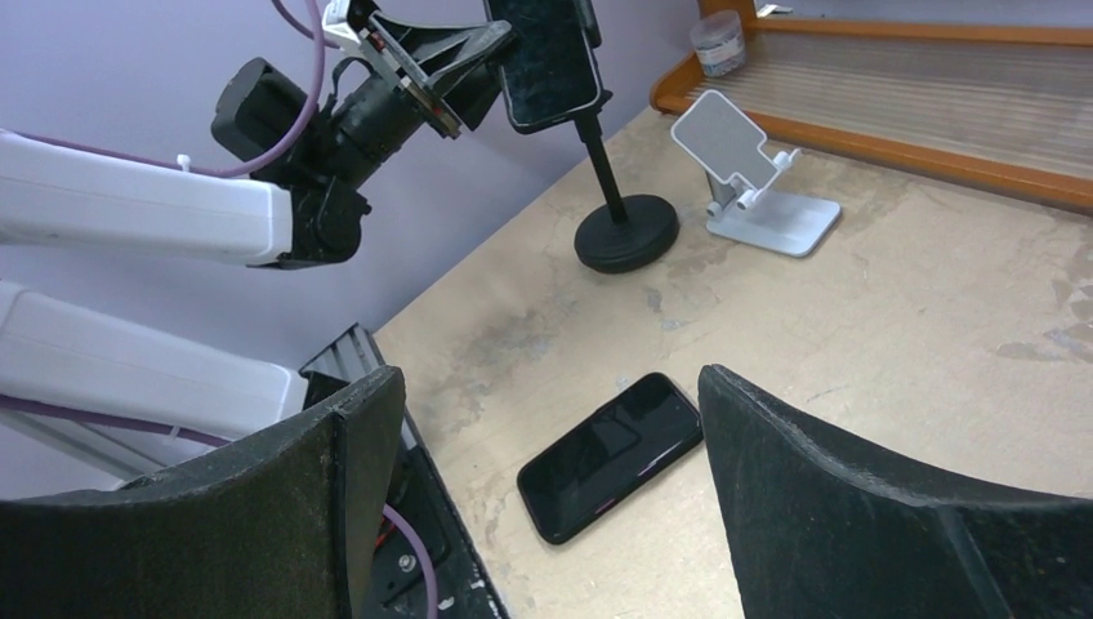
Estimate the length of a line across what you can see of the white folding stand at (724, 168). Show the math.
True size ≈ 15.8 cm
Opposite edges: (672, 131), (821, 238)
Size in pixels = √((821 - 672)² + (238 - 131)²) = 183 px
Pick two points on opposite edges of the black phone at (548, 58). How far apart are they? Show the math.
True size ≈ 7.3 cm
Opposite edges: (499, 68), (591, 50)
Size in pixels = √((591 - 499)² + (68 - 50)²) = 94 px
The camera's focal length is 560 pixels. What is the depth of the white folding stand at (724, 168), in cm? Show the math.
Distance = focal length · true size / size in pixels = 560 · 15.8 / 183 = 48.3 cm
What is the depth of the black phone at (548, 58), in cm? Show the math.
Distance = focal length · true size / size in pixels = 560 · 7.3 / 94 = 43.5 cm
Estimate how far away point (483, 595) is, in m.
0.416
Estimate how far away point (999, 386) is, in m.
0.346
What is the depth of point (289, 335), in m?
0.713
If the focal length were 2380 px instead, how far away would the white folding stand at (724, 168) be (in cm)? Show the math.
Distance = focal length · true size / size in pixels = 2380 · 15.8 / 183 = 205.5 cm
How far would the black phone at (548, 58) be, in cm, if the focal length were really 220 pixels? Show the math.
Distance = focal length · true size / size in pixels = 220 · 7.3 / 94 = 17.1 cm
